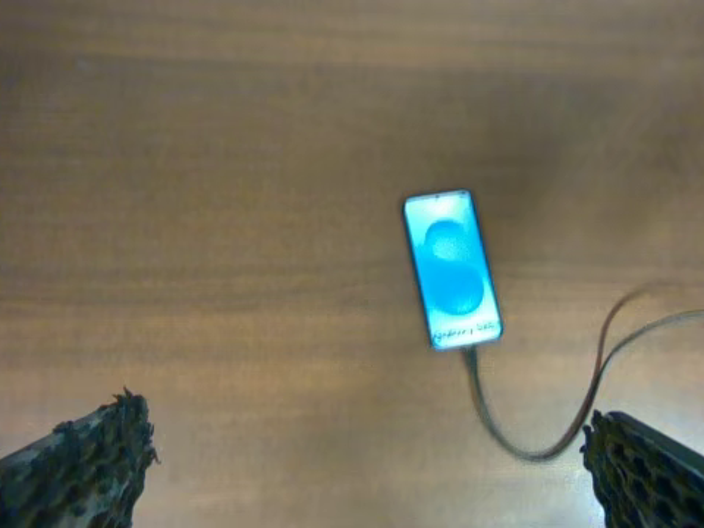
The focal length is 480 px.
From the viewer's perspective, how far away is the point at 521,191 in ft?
1.711

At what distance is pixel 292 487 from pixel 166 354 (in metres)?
0.171

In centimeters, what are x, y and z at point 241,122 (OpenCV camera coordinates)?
(-11.7, -15.0, 51.3)

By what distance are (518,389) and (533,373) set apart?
0.023 metres

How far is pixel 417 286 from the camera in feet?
1.602

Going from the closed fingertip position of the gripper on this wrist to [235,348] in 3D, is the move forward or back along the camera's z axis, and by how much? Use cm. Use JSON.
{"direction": "forward", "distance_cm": 36.6}

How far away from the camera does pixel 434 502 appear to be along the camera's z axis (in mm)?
445

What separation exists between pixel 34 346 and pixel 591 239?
0.571 m

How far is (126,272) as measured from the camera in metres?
0.469

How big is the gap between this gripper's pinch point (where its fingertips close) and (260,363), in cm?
38.1

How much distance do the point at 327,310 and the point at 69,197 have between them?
27.7 cm

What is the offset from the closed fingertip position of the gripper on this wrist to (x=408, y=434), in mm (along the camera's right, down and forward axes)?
(51, 131, 361)

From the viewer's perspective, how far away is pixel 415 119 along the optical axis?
530 mm

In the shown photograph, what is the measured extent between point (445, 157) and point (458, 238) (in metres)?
0.095

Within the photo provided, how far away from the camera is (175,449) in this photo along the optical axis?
438mm

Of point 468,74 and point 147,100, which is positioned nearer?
point 147,100

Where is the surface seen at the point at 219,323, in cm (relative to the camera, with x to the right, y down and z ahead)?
(-12.7, 5.7, 46.5)

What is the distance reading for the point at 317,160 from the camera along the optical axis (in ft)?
1.674

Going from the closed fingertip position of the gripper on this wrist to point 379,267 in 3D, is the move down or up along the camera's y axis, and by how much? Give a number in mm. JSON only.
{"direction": "up", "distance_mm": 30}

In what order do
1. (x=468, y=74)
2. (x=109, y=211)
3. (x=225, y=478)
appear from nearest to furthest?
(x=225, y=478) < (x=109, y=211) < (x=468, y=74)

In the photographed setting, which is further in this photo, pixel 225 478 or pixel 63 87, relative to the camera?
pixel 63 87

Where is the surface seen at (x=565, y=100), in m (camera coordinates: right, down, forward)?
(0.255, -0.195, 0.553)

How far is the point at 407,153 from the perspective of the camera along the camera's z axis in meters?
0.520

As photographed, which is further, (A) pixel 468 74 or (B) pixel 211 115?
(A) pixel 468 74

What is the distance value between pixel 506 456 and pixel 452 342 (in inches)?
4.85

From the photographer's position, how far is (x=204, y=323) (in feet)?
1.523

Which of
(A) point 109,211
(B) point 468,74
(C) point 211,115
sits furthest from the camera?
(B) point 468,74
